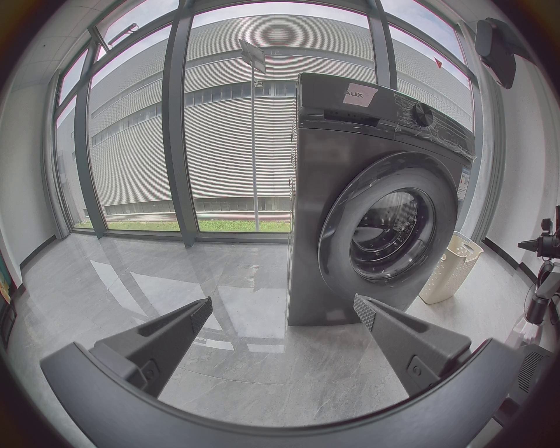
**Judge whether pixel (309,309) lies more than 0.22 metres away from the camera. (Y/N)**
Y

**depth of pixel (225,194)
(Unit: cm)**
111.8 centimetres

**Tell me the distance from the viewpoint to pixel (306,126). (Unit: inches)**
10.4 inches

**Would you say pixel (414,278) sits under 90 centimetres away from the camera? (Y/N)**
Y

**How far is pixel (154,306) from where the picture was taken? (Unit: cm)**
59.7 centimetres

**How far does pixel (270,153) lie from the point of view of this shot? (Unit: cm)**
98.1 centimetres

